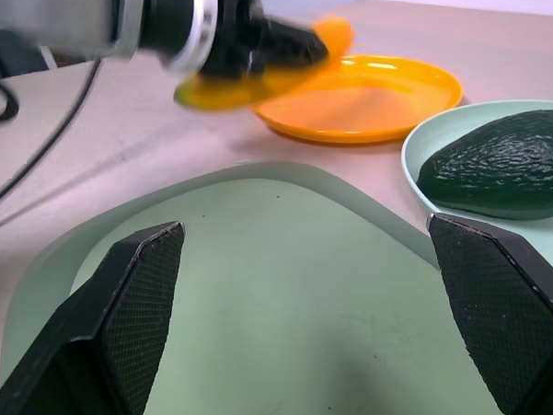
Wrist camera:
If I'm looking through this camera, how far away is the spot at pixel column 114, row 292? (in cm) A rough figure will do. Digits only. 6
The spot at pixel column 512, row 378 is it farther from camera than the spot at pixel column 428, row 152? No
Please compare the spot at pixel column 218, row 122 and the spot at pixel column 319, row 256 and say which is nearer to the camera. spot at pixel column 319, row 256
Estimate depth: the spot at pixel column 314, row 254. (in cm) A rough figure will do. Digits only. 20
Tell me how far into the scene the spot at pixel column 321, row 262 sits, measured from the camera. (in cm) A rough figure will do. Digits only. 20
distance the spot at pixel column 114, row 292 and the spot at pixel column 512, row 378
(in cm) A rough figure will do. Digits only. 7
